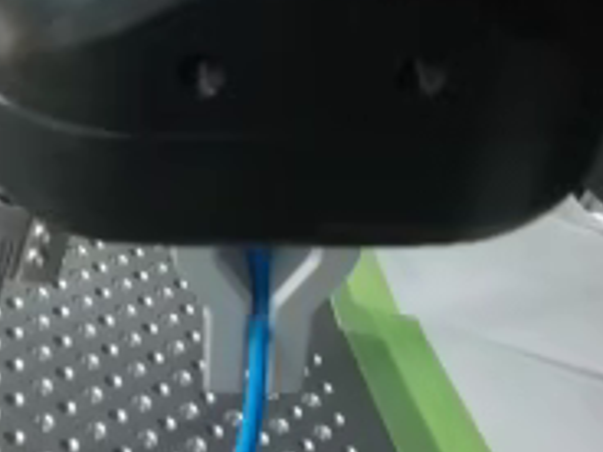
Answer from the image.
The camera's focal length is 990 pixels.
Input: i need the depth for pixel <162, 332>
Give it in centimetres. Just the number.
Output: 42.6
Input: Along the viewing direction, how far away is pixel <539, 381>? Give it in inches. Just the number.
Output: 20.8
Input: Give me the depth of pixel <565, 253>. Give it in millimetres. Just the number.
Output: 737
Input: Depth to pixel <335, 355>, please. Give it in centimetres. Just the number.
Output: 46.7
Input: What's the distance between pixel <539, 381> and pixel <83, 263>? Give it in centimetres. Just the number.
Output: 24.4
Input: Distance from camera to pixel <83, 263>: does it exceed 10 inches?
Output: yes
